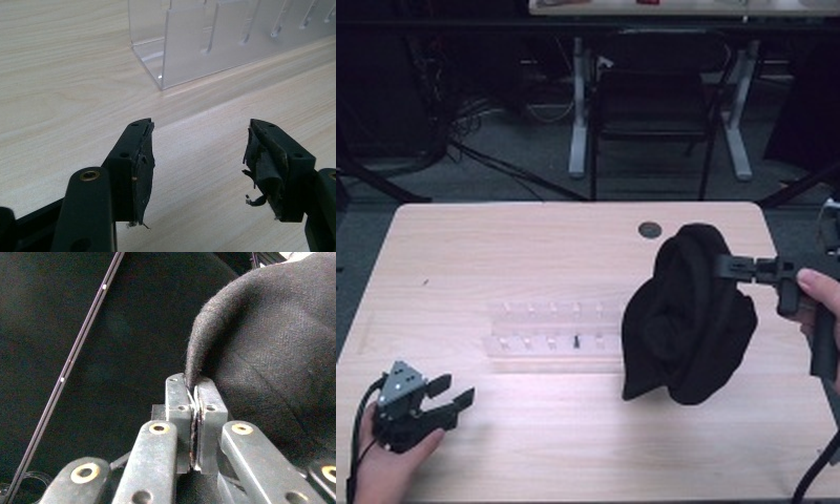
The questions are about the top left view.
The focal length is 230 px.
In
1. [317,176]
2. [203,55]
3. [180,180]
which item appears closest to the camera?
[317,176]

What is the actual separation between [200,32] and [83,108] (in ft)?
0.343

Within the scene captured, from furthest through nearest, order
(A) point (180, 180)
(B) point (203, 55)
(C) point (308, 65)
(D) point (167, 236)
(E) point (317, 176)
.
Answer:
(C) point (308, 65), (B) point (203, 55), (A) point (180, 180), (D) point (167, 236), (E) point (317, 176)

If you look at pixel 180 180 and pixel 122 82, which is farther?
pixel 122 82

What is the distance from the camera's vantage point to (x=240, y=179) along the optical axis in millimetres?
154

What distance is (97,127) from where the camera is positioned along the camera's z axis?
6.72 inches

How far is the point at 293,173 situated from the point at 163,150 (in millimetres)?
102

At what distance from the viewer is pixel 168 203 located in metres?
0.142

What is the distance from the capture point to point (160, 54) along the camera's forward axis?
0.221 m

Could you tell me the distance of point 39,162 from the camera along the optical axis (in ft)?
0.500

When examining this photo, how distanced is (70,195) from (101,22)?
22.9cm

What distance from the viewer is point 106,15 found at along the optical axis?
0.840 ft

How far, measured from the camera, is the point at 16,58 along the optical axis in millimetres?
206

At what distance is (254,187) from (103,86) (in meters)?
0.141

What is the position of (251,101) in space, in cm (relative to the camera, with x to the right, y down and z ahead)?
(7.4, -2.2, 19.7)

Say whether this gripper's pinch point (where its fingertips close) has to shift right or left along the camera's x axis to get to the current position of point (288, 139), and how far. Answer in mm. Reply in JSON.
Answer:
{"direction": "right", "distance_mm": 28}

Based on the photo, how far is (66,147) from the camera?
16.0 centimetres

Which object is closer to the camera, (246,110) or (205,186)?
(205,186)

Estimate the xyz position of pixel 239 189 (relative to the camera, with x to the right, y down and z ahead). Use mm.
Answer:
(48, 43, 150)

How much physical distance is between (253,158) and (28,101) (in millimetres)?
169

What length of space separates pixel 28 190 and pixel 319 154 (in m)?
0.205

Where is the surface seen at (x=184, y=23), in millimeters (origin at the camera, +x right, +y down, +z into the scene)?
(11, -68, 151)

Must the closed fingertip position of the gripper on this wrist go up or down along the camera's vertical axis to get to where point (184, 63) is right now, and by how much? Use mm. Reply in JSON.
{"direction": "up", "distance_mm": 57}

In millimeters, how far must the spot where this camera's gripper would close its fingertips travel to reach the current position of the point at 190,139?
58

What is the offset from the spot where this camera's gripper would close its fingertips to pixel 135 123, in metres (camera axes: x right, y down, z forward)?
(-0.030, -0.009, -0.013)

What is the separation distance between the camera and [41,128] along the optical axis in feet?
0.547

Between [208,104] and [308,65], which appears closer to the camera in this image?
[208,104]
